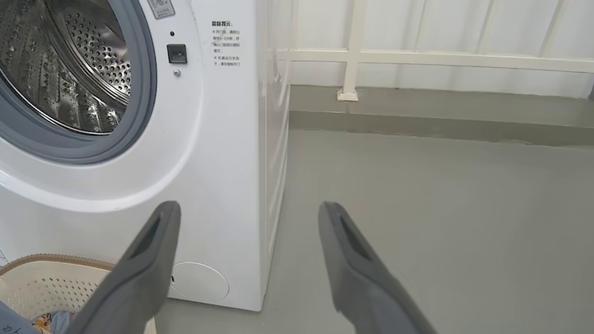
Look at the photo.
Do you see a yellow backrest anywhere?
No.
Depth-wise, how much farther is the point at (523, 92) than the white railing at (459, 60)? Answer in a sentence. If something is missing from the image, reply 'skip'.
Relative to the white railing at (459, 60), the point at (523, 92) is further back by 178 mm.
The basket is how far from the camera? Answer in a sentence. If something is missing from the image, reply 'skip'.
Relative to the camera, the basket sits at a depth of 521 mm.
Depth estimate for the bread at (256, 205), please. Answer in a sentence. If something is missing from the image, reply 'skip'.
skip
